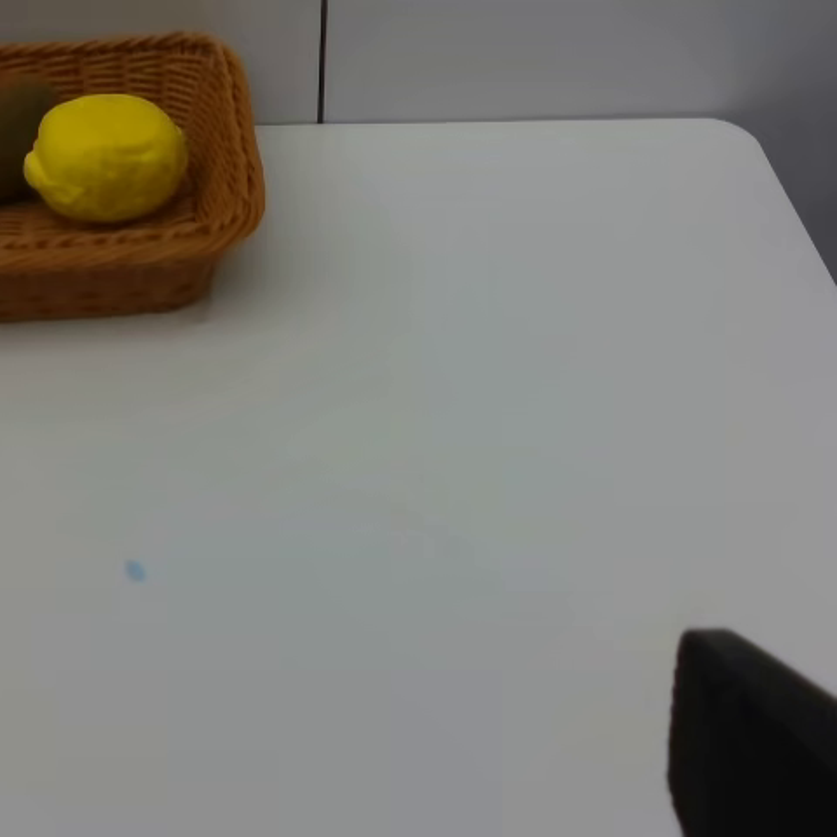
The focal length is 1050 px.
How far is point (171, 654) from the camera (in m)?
0.418
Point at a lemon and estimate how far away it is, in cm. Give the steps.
Location: (107, 161)
Opposite edges: (27, 158), (185, 158)
Size in pixels = 185 - 27 = 158 px
Physical size ≈ 8.3 cm
Depth = focal length × physical size / size in pixels = 1050 × 8.3 / 158 = 55.2 cm
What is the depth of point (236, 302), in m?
0.561
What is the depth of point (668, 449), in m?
0.489
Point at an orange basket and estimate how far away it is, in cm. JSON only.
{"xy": [13, 262], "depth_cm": 47.9}
